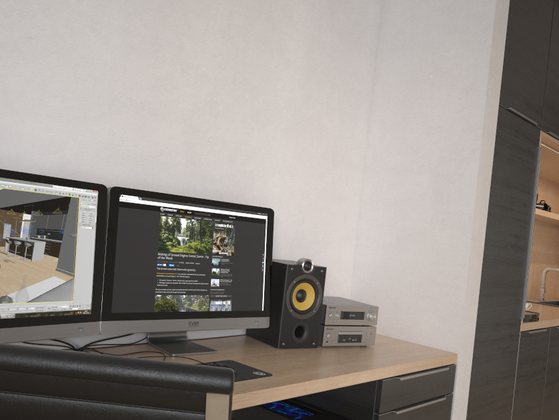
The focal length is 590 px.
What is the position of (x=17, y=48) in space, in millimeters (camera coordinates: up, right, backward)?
(468, -759, -1682)

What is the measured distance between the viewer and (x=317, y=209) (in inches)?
110

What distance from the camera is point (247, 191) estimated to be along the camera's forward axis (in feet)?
7.99

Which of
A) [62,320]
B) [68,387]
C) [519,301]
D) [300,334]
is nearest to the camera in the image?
[68,387]

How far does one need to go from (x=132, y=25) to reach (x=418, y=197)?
5.13 feet

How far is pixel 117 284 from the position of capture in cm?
184

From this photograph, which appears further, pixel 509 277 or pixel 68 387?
pixel 509 277

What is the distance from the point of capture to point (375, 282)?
2.96 meters

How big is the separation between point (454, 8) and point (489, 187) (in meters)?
0.86

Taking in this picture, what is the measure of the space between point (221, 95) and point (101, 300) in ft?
3.05

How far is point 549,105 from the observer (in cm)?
333

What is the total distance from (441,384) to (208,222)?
126cm

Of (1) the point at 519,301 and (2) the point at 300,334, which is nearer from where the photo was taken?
(2) the point at 300,334

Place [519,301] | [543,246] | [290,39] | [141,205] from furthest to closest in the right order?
[543,246]
[519,301]
[290,39]
[141,205]

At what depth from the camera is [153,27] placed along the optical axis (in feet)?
6.66

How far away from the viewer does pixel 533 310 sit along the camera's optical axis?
13.4 feet

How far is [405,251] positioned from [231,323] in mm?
1081

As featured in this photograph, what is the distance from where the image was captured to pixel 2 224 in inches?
60.8

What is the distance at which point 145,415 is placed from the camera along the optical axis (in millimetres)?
946

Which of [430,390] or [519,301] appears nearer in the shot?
[430,390]

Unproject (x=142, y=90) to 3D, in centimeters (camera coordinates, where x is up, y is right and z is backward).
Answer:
(41, -47, -202)

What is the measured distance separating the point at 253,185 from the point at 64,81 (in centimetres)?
92

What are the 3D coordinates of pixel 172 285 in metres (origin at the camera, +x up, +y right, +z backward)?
(-0.25, -0.36, -1.98)
